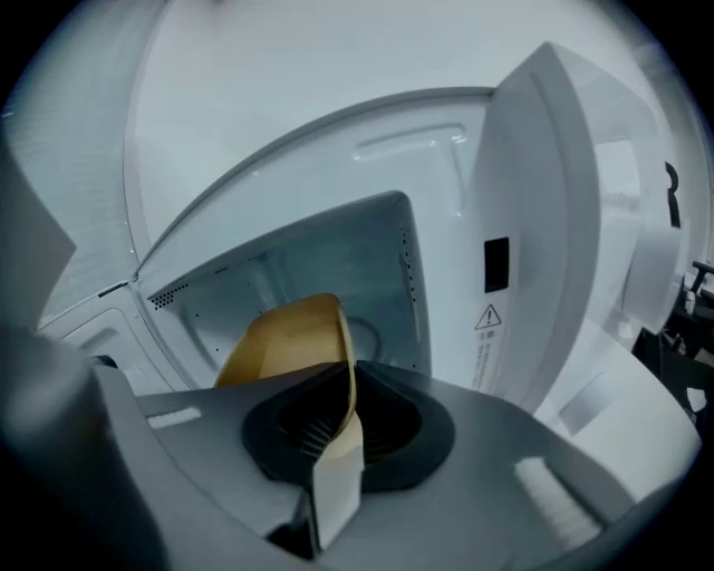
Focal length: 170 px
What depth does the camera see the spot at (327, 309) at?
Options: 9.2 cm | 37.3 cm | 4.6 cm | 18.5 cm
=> 18.5 cm
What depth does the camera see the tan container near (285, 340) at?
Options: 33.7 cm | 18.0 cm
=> 18.0 cm
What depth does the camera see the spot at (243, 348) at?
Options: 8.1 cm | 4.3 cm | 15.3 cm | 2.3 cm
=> 15.3 cm
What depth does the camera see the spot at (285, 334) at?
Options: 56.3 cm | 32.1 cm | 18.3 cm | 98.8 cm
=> 18.3 cm
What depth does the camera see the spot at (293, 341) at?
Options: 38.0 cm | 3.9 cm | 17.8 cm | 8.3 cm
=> 17.8 cm
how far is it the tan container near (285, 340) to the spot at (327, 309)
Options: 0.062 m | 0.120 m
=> 0.062 m
